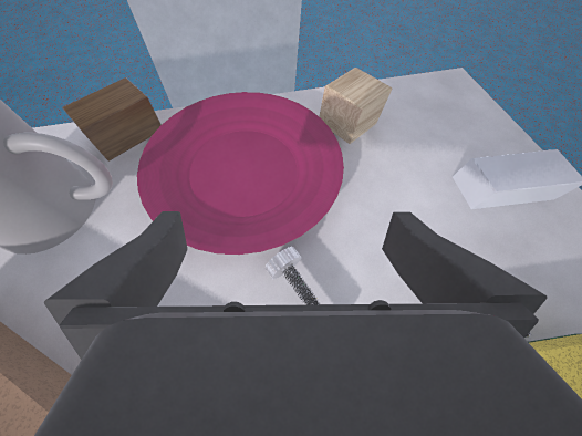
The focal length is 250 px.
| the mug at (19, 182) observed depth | 0.144 m. |
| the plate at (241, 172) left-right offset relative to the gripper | Left: 0.030 m. |
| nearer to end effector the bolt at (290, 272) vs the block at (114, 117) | The bolt. |
